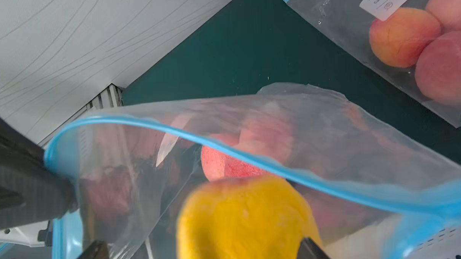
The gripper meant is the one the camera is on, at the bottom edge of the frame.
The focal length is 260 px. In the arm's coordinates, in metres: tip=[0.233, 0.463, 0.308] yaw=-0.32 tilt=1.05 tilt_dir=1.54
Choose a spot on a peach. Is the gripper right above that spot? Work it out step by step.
Peach: pixel (242, 254)
Where the gripper would land: (219, 257)
Gap right in the picture ~ 0.010 m
Gap up in the picture ~ 0.001 m
Picture right, in the arm's axes = (cos(yaw), sin(yaw)) = (cos(-0.32), sin(-0.32)) = (0.949, -0.315)
Picture up, in the arm's axes = (-sin(yaw), cos(yaw)) = (0.315, 0.949)
Move = gap right * picture right + gap up * picture up = 0.010 * (0.949, -0.315) + 0.001 * (0.315, 0.949) = (0.010, -0.002) m
New position = tip + move = (0.233, 0.463) + (0.010, -0.002) = (0.243, 0.461) m
Length of the move = sqrt(0.010**2 + (-0.002)**2) = 0.010 m
Lined up (within 0.02 m)? 0.010 < 0.02, so yes
